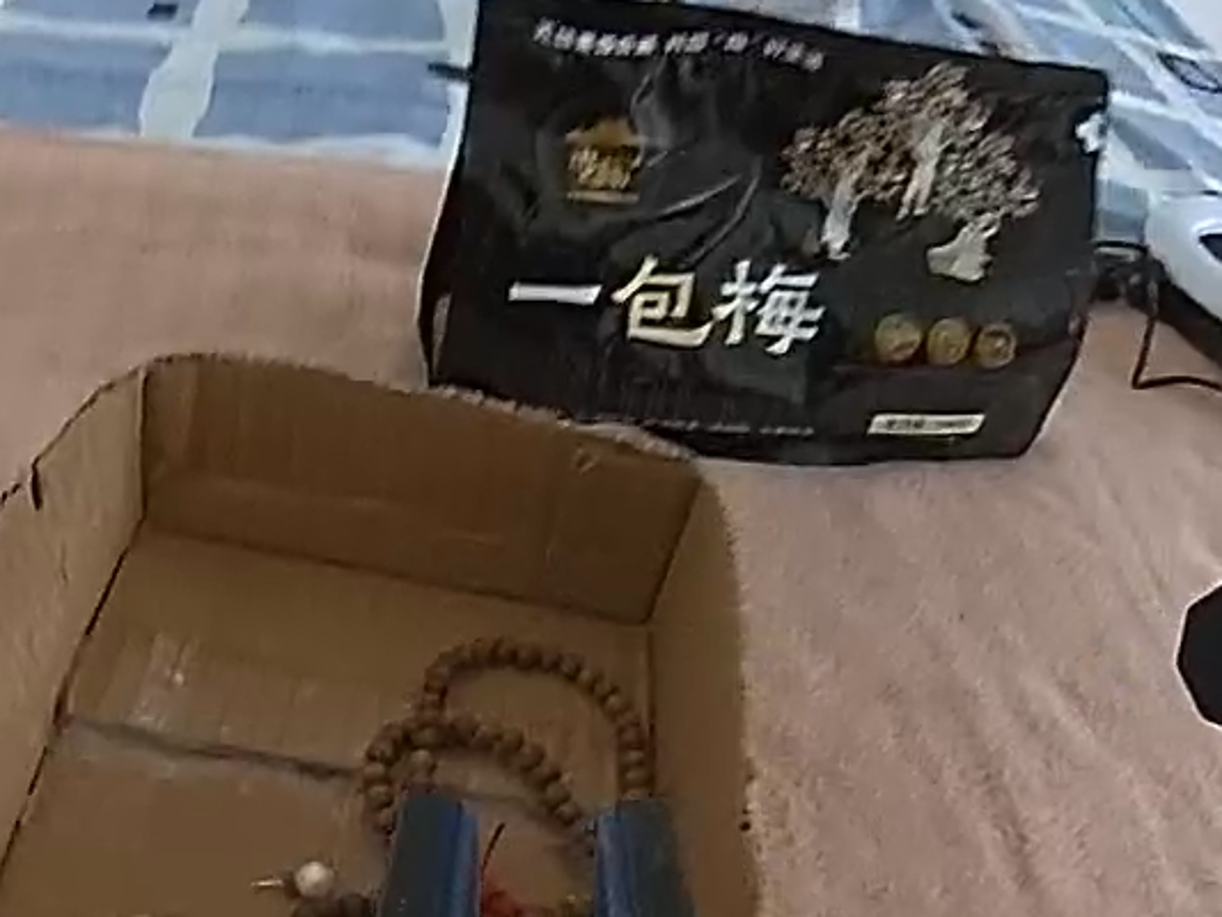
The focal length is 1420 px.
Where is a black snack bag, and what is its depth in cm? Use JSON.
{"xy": [769, 237], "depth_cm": 47.1}
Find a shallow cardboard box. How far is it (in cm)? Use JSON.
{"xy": [221, 578], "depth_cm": 39.6}
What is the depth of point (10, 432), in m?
0.440
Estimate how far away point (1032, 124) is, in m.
0.471
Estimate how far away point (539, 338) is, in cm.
46.1
